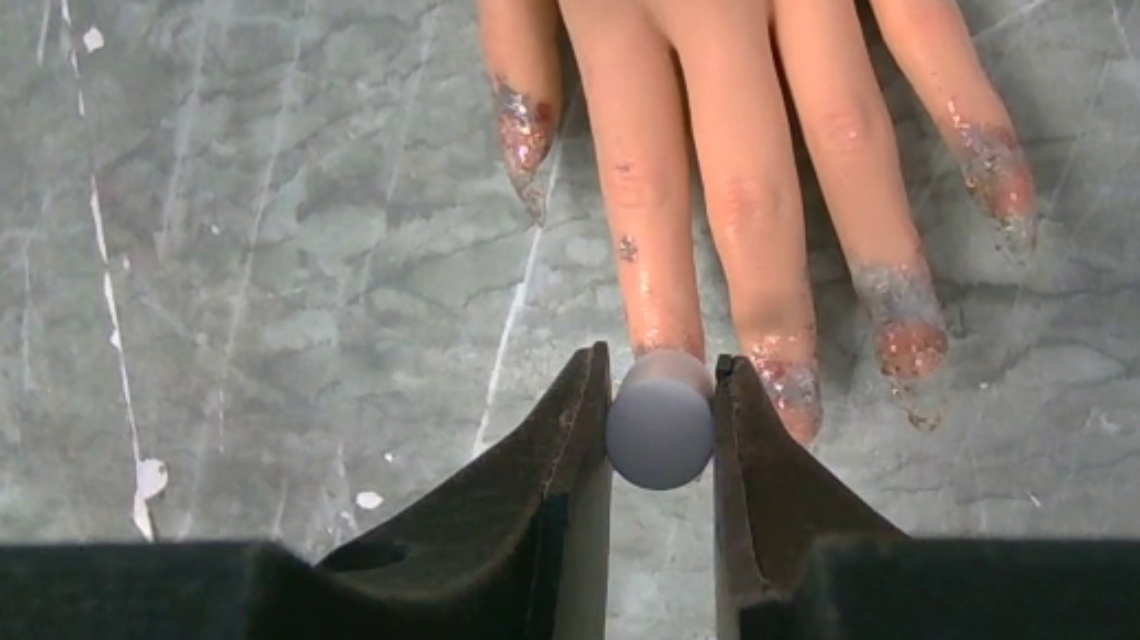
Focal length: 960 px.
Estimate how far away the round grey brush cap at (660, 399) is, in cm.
13.8
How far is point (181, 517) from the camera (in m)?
0.280
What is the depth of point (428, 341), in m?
0.235
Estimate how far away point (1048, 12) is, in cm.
17.1
